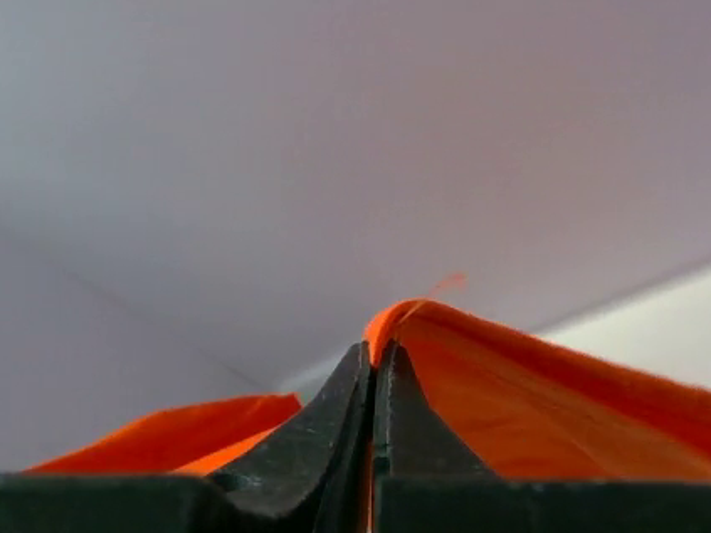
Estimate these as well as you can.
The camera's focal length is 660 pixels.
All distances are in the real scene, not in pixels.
[INFO] dist the spot at (x=325, y=175) to the spot at (x=496, y=165): 19.6 centimetres
[INFO] the spot at (x=639, y=172) camera range: 68.3 centimetres
[INFO] the spot at (x=496, y=165) camera distance: 71.1 centimetres
[INFO] farther from camera (the spot at (x=153, y=36) vs the spot at (x=39, y=515)): The spot at (x=153, y=36)
[INFO] the spot at (x=153, y=36) → the spot at (x=39, y=515) length: 70.1 centimetres
[INFO] depth reading for the spot at (x=221, y=214): 84.9 centimetres
[INFO] estimated depth of the spot at (x=325, y=175): 76.7 centimetres
[INFO] camera depth of the spot at (x=476, y=303): 89.7 centimetres
